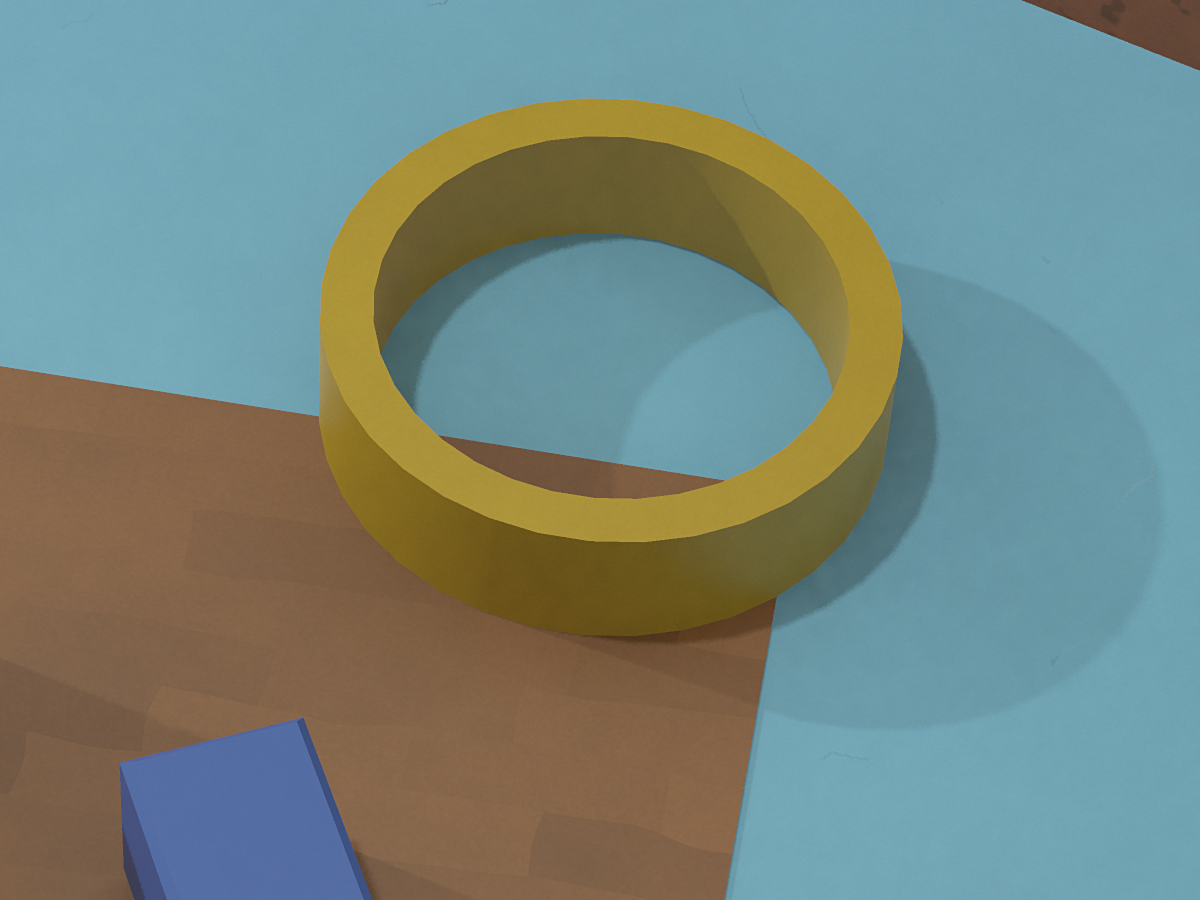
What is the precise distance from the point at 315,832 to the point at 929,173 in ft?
0.628

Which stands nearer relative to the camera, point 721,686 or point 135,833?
point 135,833

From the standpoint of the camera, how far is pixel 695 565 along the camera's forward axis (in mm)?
760

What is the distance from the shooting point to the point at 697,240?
821 millimetres

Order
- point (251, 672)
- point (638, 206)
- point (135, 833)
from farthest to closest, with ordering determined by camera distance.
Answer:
point (638, 206), point (251, 672), point (135, 833)

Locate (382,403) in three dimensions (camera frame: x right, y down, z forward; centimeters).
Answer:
(-3.4, -0.7, 76.8)

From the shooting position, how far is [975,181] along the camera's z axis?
837mm

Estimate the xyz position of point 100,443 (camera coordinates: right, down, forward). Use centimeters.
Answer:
(-8.0, -0.1, 79.0)

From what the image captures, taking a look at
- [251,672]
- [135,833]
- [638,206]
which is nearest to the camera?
[135,833]

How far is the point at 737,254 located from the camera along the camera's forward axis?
818 millimetres

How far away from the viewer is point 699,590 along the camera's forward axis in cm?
76.6

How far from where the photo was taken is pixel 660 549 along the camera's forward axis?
29.73 inches

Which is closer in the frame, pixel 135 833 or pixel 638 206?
pixel 135 833

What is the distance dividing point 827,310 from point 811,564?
0.152ft

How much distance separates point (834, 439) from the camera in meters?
0.768

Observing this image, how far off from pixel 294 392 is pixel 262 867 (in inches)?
4.66

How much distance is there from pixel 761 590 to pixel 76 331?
0.123m

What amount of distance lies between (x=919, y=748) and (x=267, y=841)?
112 millimetres

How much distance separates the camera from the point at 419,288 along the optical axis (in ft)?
2.663

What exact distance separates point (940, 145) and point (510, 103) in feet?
0.243

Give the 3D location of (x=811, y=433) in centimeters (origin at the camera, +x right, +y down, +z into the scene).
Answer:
(3.3, -0.3, 76.8)

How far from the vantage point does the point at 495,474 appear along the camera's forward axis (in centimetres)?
76.0
